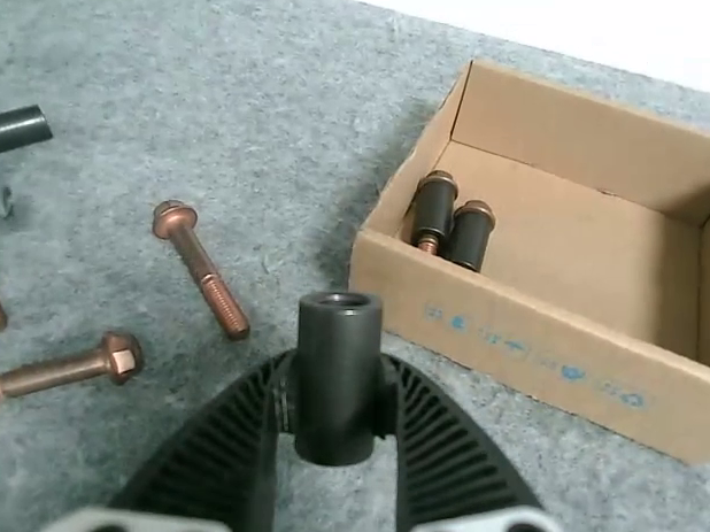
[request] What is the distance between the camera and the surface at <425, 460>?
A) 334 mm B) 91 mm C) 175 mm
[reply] B
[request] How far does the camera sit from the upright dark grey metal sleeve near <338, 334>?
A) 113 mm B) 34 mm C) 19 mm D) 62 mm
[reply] A
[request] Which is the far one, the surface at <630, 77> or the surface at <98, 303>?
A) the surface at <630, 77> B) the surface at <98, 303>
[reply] A
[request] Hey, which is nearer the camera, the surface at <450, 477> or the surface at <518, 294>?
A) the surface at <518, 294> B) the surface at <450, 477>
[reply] B
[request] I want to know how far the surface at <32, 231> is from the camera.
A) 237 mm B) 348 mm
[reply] A
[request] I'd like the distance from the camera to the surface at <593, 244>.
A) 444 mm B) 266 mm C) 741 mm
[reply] B
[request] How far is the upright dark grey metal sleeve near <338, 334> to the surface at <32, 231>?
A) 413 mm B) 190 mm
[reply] B
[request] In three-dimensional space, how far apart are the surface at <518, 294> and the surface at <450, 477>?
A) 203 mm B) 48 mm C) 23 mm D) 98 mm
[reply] D
